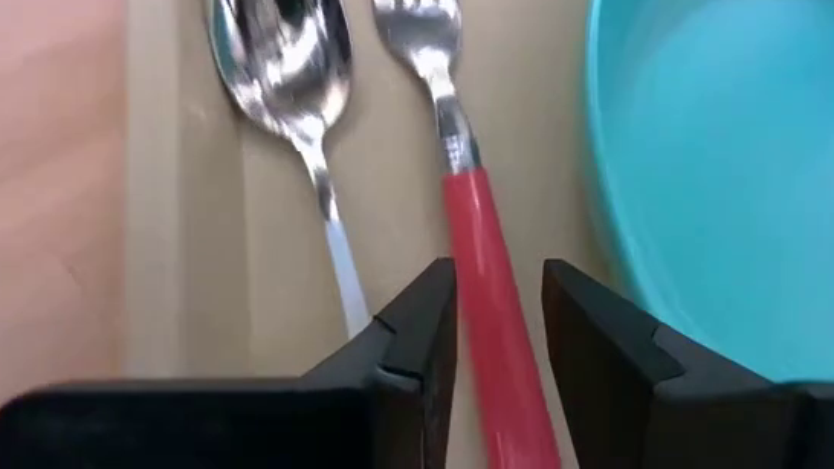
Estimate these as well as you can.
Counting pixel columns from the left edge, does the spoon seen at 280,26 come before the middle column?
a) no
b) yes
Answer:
b)
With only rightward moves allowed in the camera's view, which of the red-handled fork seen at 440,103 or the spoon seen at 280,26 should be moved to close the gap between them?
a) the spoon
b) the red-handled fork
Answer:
a)
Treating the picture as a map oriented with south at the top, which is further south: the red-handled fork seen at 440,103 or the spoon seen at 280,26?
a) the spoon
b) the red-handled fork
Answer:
a)
